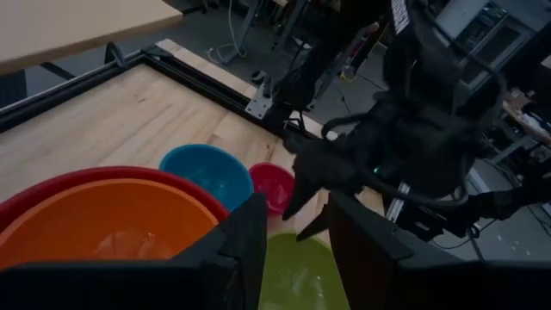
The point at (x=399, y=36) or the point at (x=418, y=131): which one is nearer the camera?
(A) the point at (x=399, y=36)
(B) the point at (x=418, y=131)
(B) the point at (x=418, y=131)
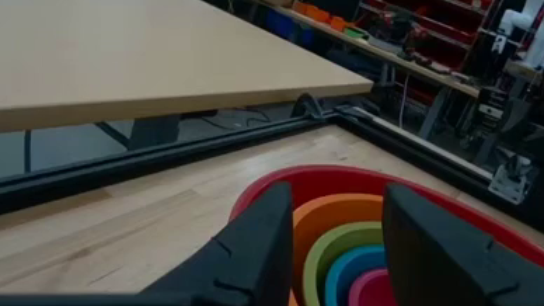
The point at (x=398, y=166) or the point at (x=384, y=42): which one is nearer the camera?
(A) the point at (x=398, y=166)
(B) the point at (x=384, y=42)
(A) the point at (x=398, y=166)
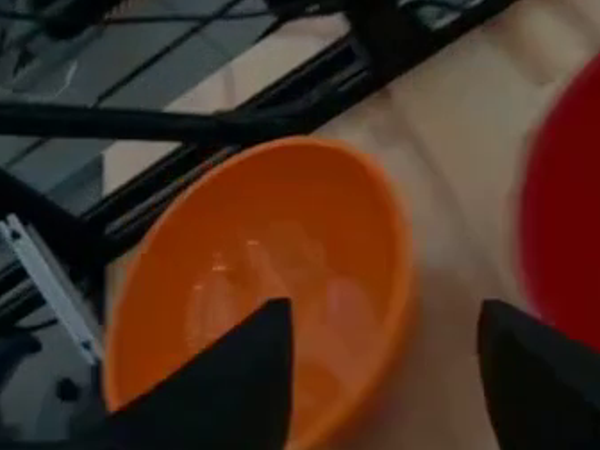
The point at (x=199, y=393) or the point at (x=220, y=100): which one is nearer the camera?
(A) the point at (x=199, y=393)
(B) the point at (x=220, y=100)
(A) the point at (x=199, y=393)
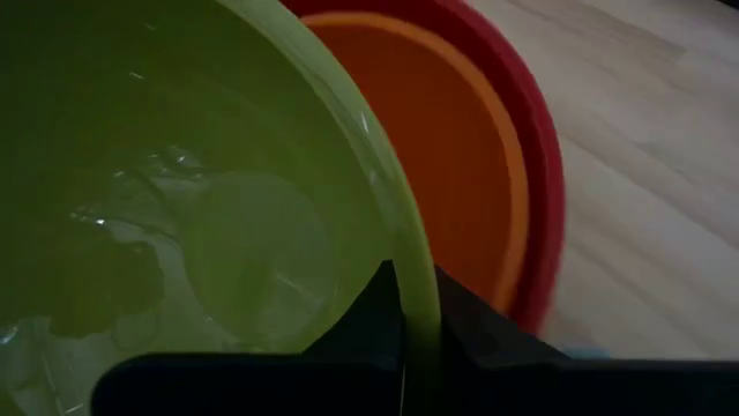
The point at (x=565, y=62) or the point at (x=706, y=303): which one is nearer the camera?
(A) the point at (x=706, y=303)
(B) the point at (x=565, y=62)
(A) the point at (x=706, y=303)
